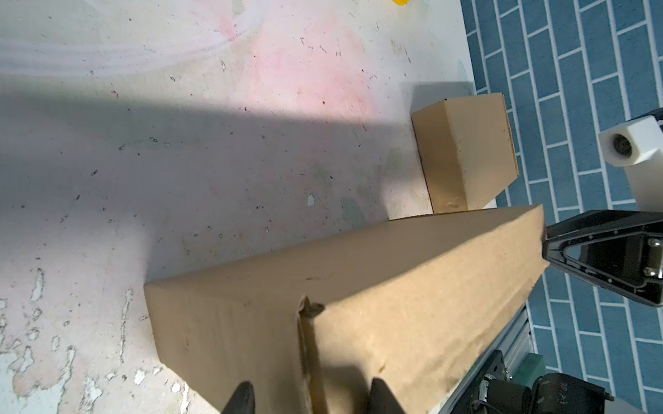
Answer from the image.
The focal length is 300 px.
Are the camera and point (278, 32) more than 20 inches apart?
Nope.

Quick one: depth of point (187, 128) (inches)? Roughly is fine. Number only.
9

is point (122, 175) nearer to camera compared to point (321, 203)
Yep.

How much deeper does point (472, 74) sit in the image than point (331, 87) (inches)? Roughly is fine. Number only.
17

Could you work out the distance between point (200, 234) and point (321, 203) (inches)? Roughly is fine. Number only.
5

Estimate the distance between the camera and point (200, 234). Use inches. Roughly is fine. Number only.
9

